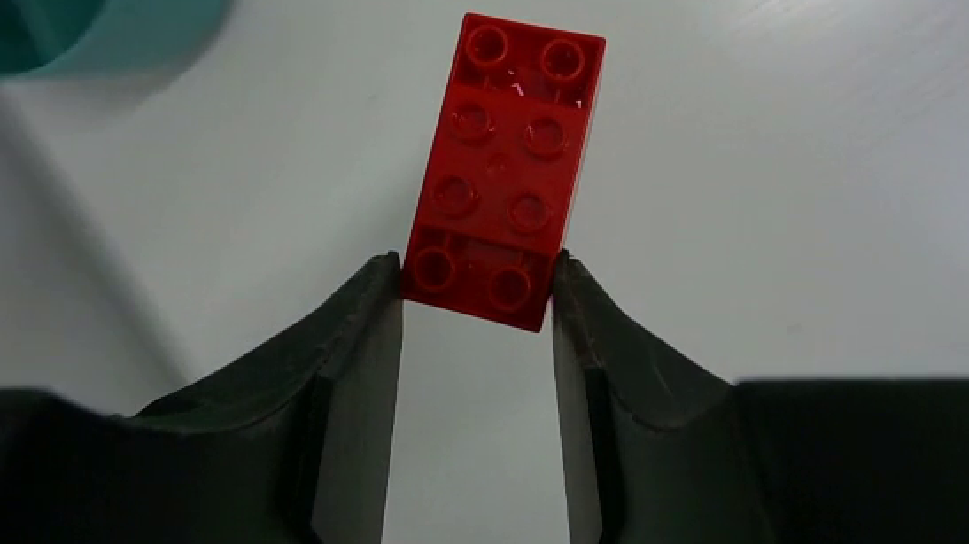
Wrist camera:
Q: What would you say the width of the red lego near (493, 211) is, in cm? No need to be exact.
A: A gripper closing on the red lego near (493, 211) needs an opening of about 3 centimetres.
